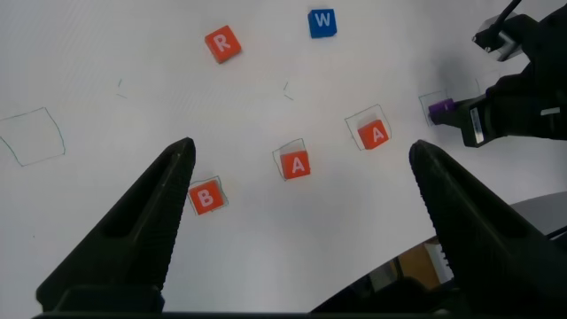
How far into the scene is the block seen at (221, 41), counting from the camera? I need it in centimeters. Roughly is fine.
31 cm
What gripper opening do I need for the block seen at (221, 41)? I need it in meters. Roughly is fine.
0.03 m
